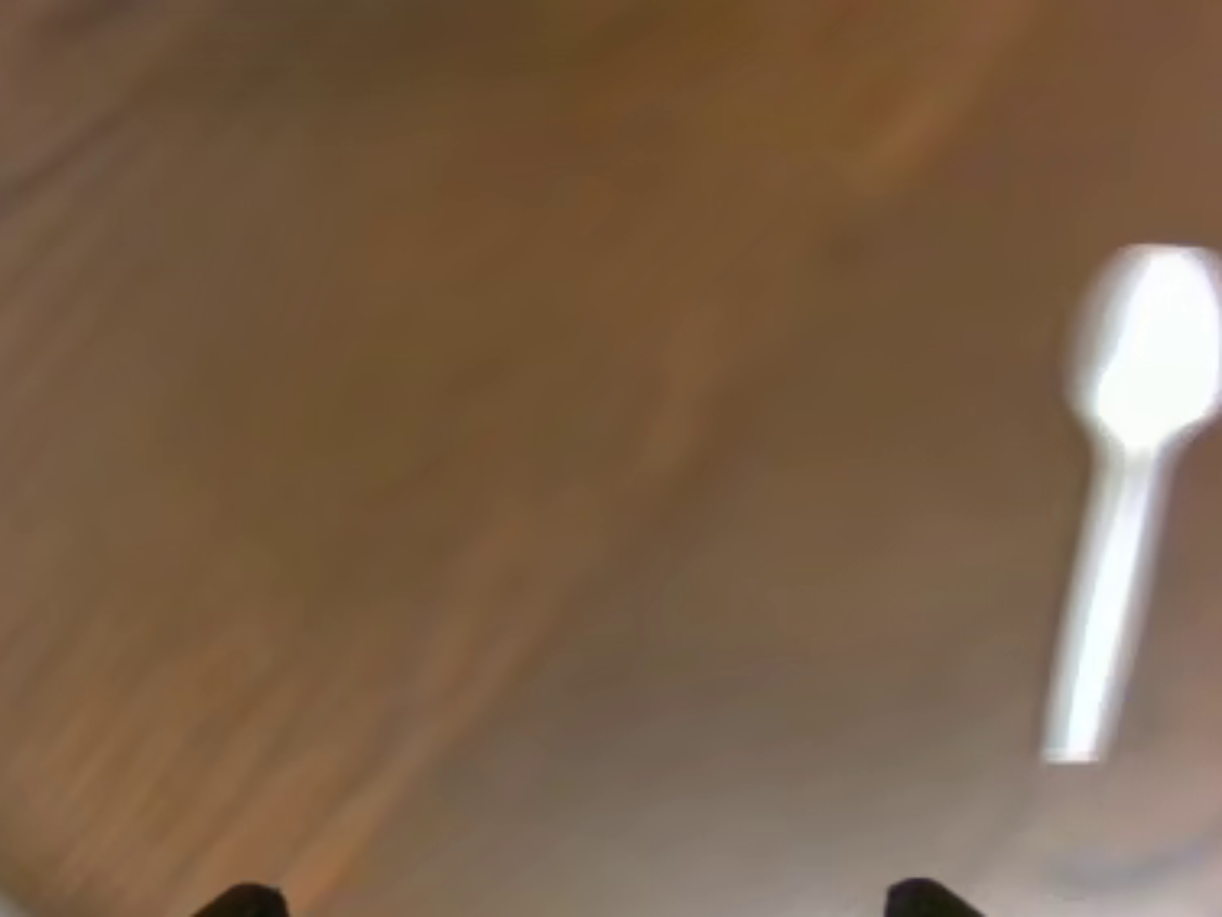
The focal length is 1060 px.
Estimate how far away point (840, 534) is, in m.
0.354
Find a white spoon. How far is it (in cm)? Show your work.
Location: (1158, 336)
Endpoints: (1075, 762), (1178, 249)
Apparent size = sqrt((1178 - 1075)^2 + (762 - 249)^2) = 523 px
Actual size ≈ 16.8 cm
Distance = focal length * actual size / apparent size = 1060 * 16.8 / 523 = 34.0 cm
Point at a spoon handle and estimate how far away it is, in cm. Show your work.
Location: (1122, 515)
Endpoints: (1075, 762), (1133, 455)
Apparent size = sqrt((1133 - 1075)^2 + (762 - 455)^2) = 312 px
Actual size ≈ 10.2 cm
Distance = focal length * actual size / apparent size = 1060 * 10.2 / 312 = 34.7 cm
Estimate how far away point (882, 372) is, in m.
0.349
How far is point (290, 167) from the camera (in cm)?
37.4
